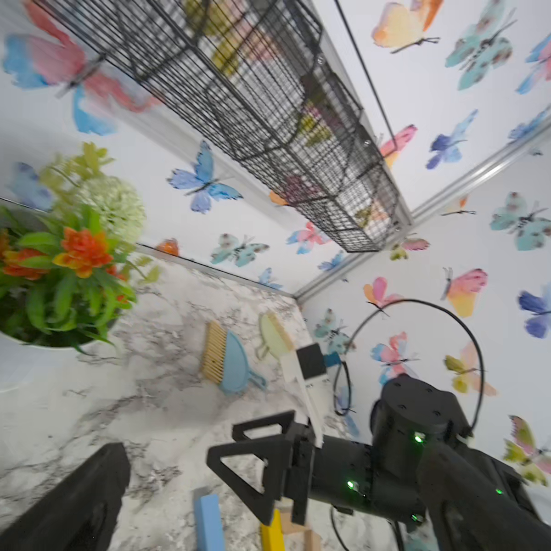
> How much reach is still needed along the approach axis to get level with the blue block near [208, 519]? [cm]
15 cm
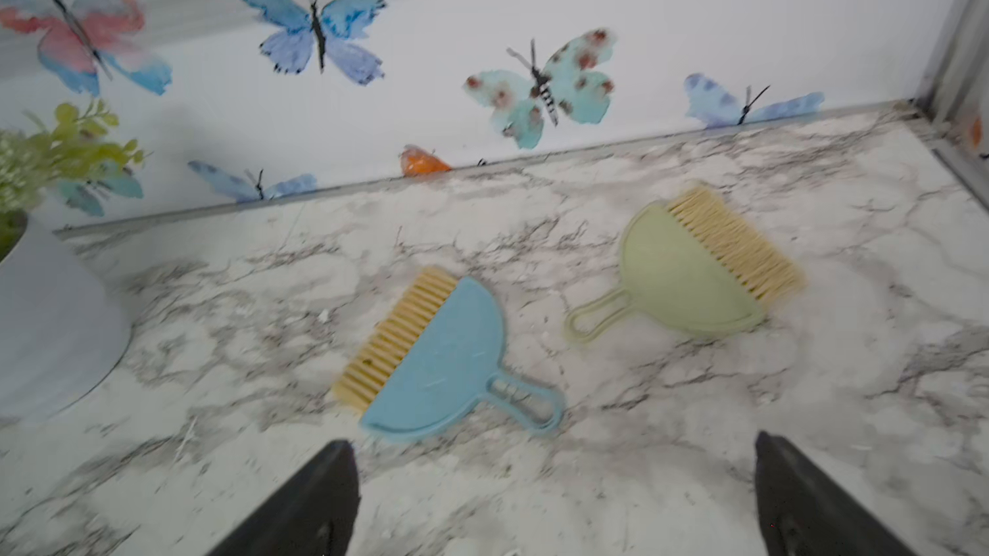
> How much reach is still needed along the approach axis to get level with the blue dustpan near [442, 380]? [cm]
16 cm
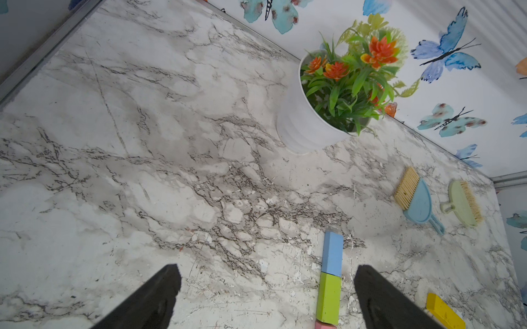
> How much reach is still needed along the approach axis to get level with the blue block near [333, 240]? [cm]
16 cm
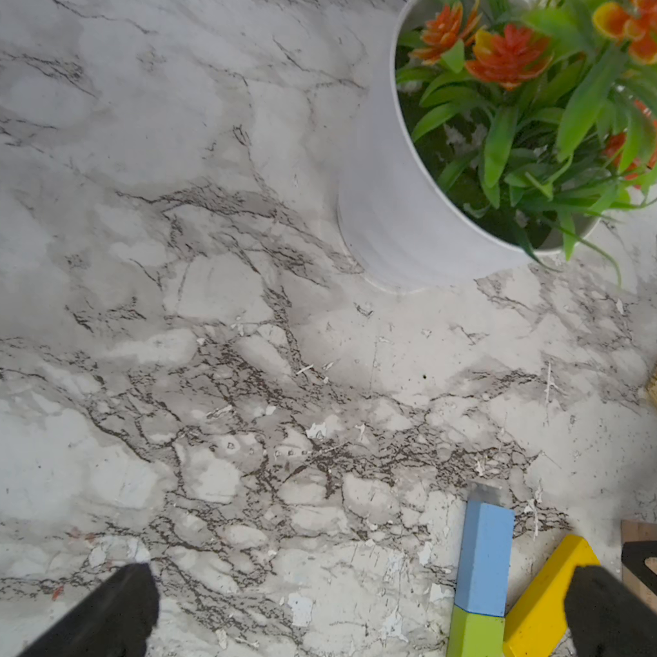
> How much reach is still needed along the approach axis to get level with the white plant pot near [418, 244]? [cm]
15 cm
